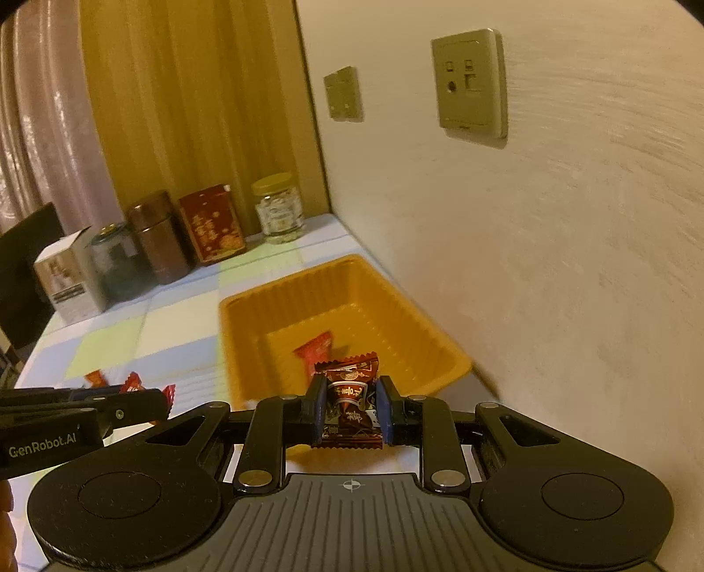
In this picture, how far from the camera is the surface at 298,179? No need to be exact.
approximately 75 cm
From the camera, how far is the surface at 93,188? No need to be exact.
approximately 118 cm
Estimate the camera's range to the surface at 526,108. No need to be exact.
approximately 17 cm
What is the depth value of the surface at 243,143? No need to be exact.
approximately 66 cm
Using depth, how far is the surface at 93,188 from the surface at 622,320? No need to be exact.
approximately 186 cm
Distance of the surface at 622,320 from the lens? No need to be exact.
approximately 15 cm
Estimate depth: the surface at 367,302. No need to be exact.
approximately 45 cm
